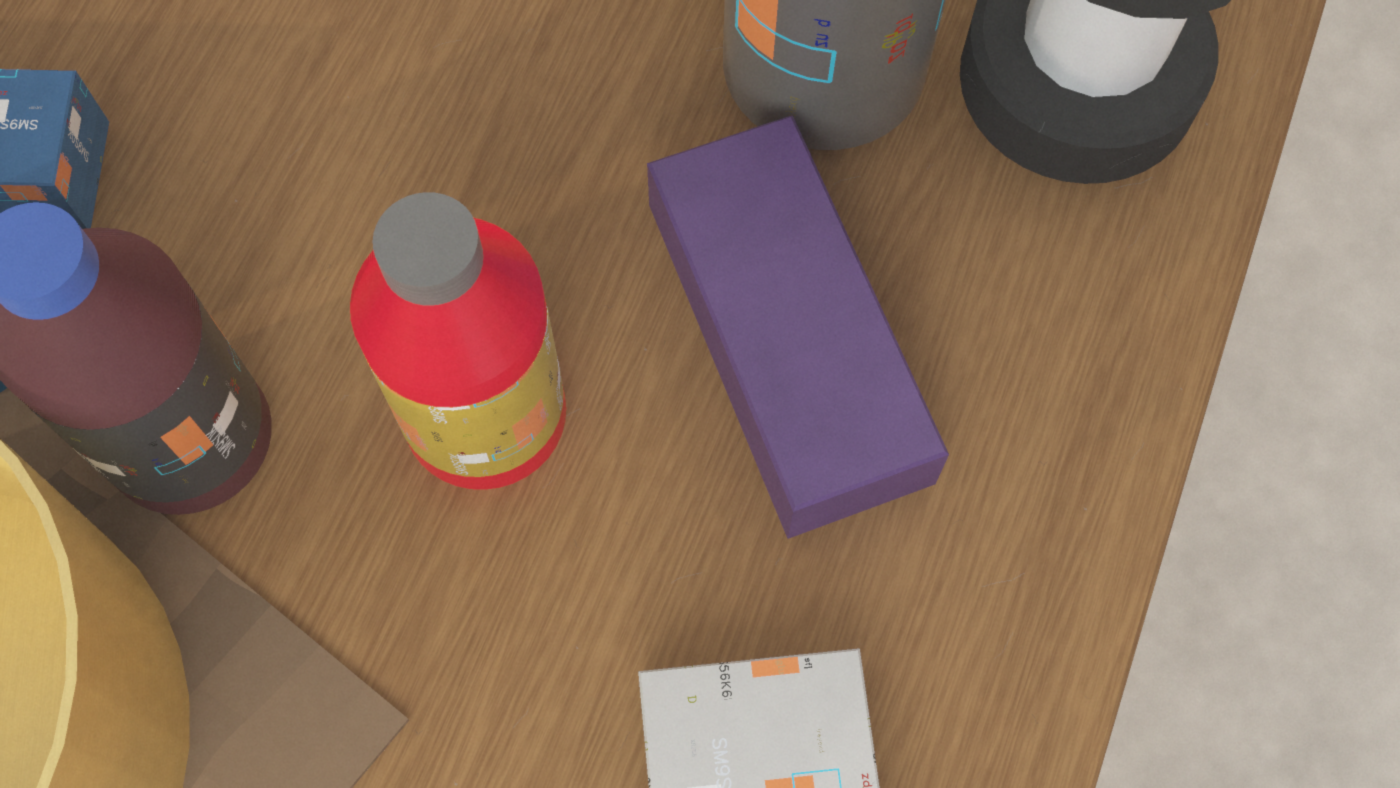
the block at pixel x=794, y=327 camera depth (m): 0.562
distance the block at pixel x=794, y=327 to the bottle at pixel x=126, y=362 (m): 0.222
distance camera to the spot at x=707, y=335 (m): 0.587
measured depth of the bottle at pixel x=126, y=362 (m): 0.469
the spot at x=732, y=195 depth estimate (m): 0.580
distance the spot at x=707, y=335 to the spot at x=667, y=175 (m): 0.060
